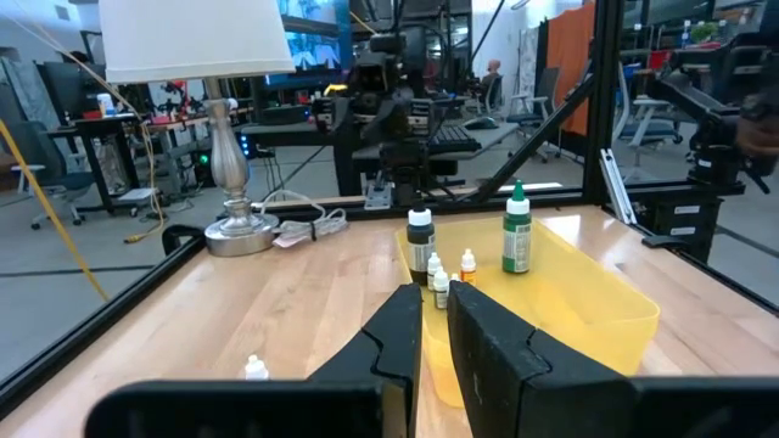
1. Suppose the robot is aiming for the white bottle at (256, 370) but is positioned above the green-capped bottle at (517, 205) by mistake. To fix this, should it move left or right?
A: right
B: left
B
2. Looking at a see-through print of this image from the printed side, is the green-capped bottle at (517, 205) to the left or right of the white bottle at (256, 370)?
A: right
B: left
A
